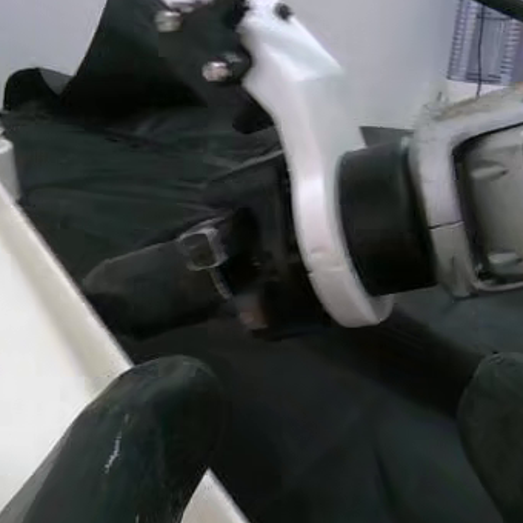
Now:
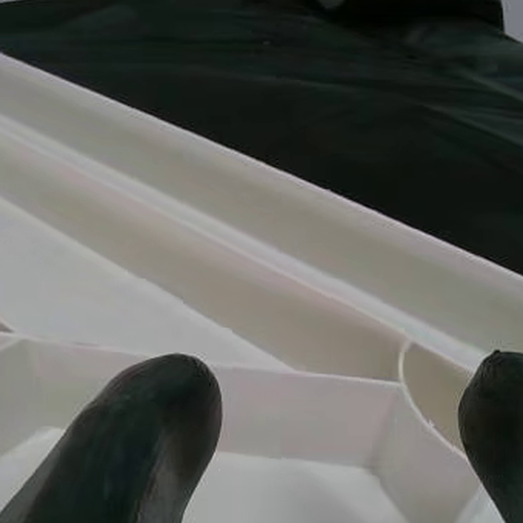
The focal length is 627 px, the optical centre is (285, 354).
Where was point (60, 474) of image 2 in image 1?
on the gripper
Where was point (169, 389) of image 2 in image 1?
on the gripper
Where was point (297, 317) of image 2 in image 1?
out of view
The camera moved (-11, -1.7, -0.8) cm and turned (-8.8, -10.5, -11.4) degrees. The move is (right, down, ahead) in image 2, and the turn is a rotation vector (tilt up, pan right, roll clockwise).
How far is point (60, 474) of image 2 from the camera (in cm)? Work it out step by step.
In image 1: it moves with the camera, so can't triangulate
Estimated depth ≈ 6.5 cm
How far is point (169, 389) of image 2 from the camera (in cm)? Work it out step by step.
In image 1: it moves with the camera, so can't triangulate
Estimated depth ≈ 8.6 cm
